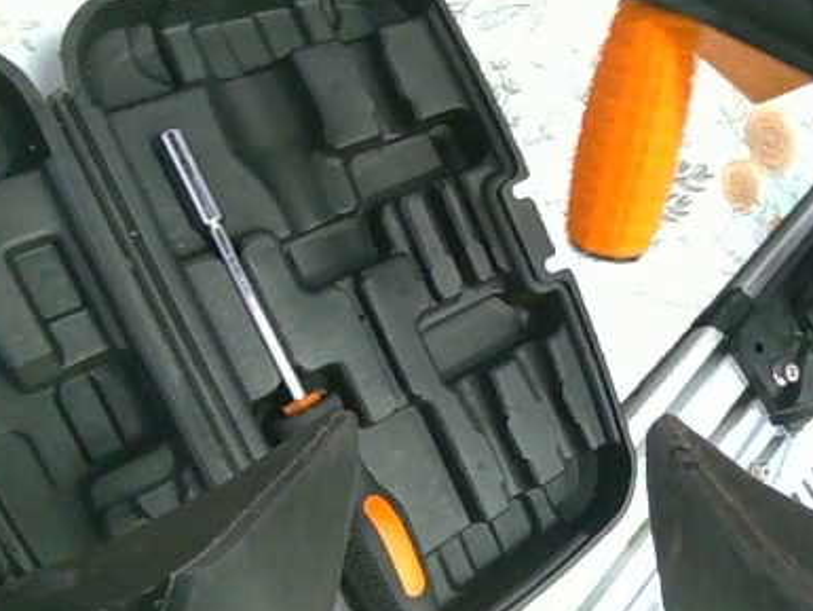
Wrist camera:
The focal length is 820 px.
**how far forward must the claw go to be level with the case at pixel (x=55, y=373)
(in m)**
Approximately 0.069 metres

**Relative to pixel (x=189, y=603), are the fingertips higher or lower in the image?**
Higher

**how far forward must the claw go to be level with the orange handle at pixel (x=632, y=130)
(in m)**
Approximately 0.079 metres

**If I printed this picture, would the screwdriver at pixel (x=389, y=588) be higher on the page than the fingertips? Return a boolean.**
False

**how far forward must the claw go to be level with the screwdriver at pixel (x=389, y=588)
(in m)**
Approximately 0.031 metres

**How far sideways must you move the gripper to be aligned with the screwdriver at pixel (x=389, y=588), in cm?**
Left: 4.1 centimetres

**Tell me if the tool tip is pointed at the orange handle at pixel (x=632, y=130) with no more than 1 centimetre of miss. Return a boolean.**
False

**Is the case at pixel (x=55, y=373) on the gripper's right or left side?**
Left

